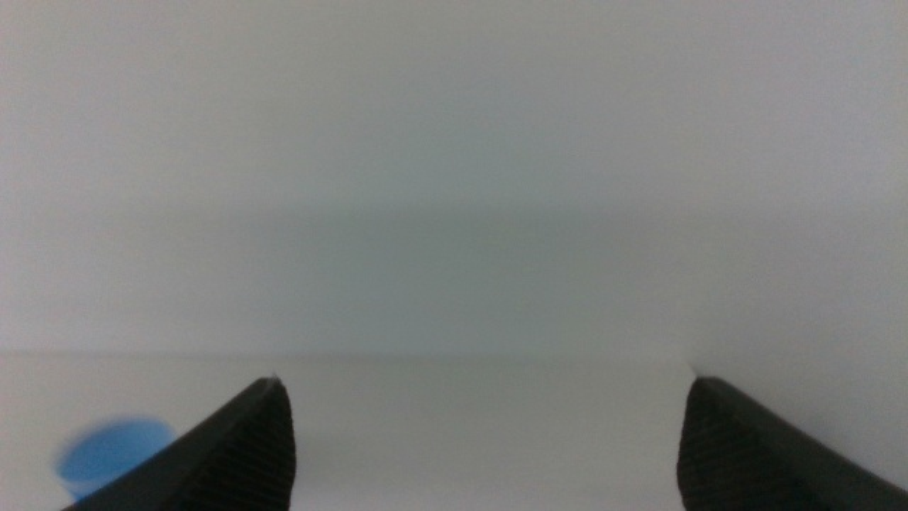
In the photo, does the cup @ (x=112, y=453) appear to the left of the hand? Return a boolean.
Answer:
true
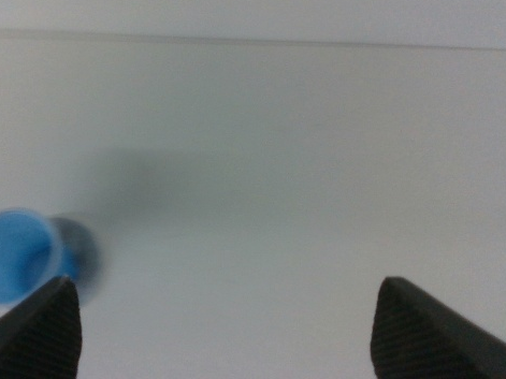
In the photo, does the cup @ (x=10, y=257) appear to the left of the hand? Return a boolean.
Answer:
true
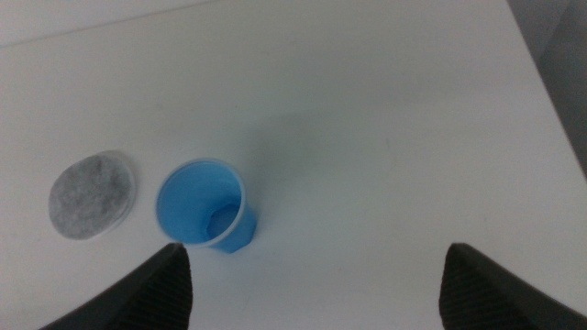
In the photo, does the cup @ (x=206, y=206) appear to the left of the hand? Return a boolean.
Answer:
true
